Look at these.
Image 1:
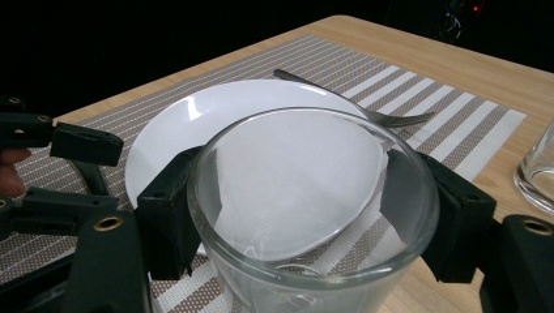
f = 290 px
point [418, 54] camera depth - 38.6 cm
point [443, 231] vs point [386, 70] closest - Point [443, 231]
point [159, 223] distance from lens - 7.0 cm
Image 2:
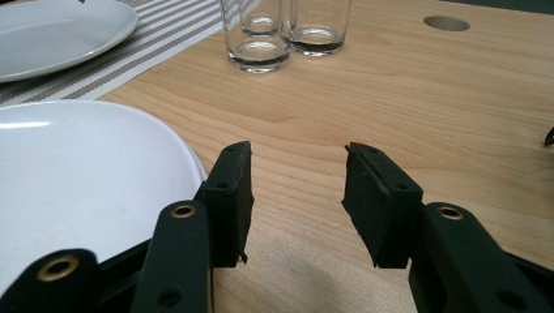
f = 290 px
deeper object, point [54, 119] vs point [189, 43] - Point [189, 43]
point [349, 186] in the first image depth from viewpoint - 11.7 cm
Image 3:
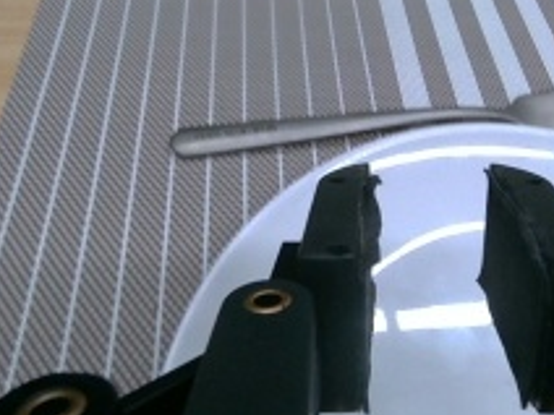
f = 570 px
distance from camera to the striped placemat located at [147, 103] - 25.5 cm
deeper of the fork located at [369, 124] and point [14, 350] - The fork located at [369, 124]
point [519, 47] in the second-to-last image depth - 28.2 cm
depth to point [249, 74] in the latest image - 28.0 cm
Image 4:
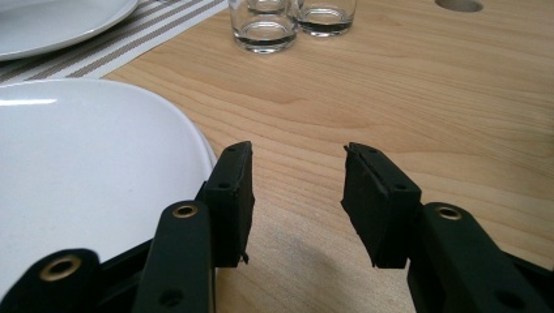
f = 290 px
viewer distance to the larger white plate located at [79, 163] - 15.4 cm
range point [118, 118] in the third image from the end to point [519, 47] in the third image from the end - 36.7 cm
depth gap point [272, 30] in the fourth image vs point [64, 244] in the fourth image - 10.3 cm
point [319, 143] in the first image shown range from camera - 11.5 cm
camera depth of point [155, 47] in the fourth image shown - 25.0 cm
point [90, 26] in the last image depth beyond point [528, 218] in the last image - 13.5 cm
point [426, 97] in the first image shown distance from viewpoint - 30.9 cm
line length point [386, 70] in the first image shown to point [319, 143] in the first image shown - 28.5 cm
